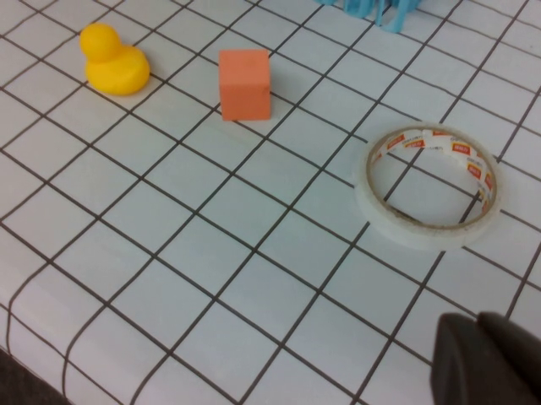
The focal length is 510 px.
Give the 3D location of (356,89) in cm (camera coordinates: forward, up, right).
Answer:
(41.3, 9.7, 7.5)

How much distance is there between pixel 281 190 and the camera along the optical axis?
1.174 feet

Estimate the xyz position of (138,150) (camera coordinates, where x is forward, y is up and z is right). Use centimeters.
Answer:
(37.5, 4.2, -9.2)

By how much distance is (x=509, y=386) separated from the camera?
0.270 ft

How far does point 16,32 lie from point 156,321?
11.65 inches

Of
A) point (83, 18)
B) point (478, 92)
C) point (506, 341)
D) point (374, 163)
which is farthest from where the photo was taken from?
point (83, 18)

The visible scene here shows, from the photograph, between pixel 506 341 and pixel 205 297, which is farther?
pixel 205 297

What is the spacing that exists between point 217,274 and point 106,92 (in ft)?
0.59

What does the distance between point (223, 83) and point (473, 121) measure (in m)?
0.19

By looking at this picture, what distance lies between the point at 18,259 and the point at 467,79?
1.188 ft

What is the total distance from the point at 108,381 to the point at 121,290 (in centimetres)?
5.4

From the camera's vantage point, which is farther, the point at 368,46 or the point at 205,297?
the point at 368,46

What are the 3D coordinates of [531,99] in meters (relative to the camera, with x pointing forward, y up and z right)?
(0.410, 0.087, 0.213)

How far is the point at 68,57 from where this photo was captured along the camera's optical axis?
1.393ft

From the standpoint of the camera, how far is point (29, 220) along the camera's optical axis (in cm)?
34.1

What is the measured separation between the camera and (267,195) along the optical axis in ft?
1.17

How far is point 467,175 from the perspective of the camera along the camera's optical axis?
0.37 metres

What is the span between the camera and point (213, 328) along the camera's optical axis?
304 millimetres

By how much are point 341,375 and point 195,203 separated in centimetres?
14.6

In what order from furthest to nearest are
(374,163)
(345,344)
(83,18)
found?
(83,18) > (374,163) > (345,344)

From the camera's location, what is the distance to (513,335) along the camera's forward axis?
99mm

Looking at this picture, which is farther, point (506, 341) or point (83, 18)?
point (83, 18)

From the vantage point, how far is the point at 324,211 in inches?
13.74
